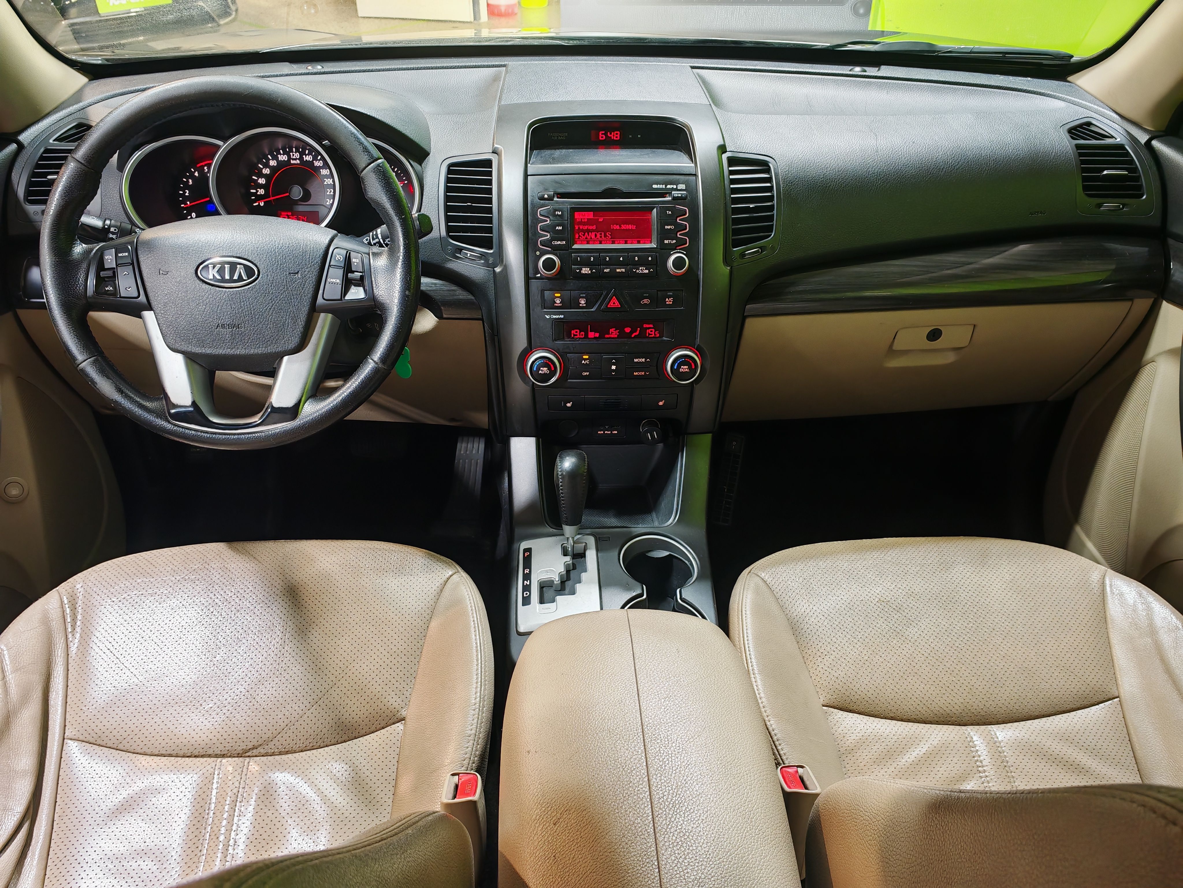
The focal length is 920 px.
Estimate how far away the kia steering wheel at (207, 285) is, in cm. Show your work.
Opposite edges: (40, 266), (420, 266)
Physical size ≈ 40.5 cm
Apparent size = 420 - 40 = 380 px
Depth = focal length * physical size / apparent size = 920 * 40.5 / 380 = 98.1 cm
